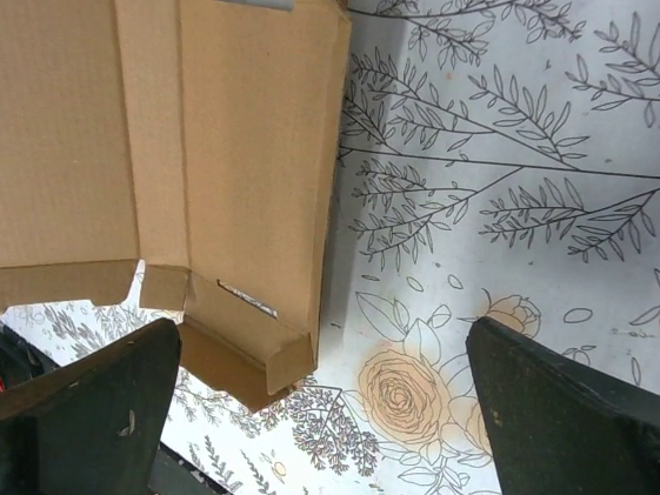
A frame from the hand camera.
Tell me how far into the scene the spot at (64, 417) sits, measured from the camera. around 83 millimeters
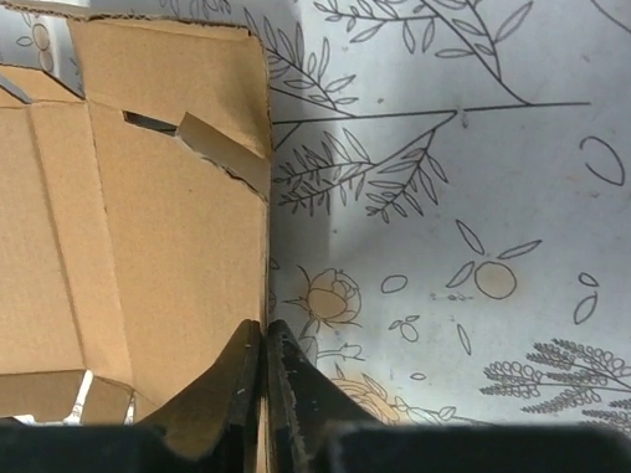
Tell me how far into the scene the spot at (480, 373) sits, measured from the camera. around 136 millimeters
